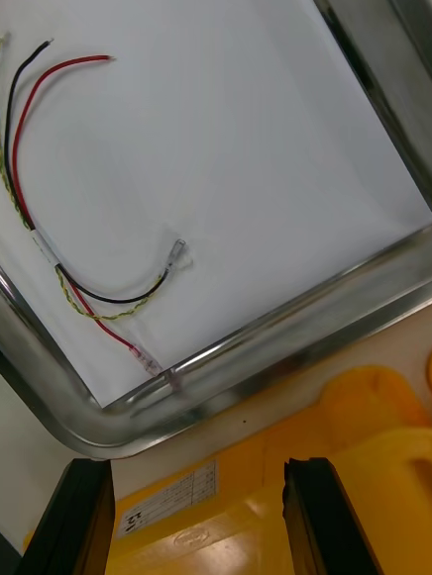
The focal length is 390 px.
The cut-off metal tray @ (287, 345) is at a depth of 0.197 m.
The distance from the camera to the spot at (369, 405) is 0.203 m.
The spot at (171, 47) lies at a distance from the cut-off metal tray @ (287, 345) of about 0.155 m.
The spot at (316, 339) has a depth from the camera of 0.188 m.
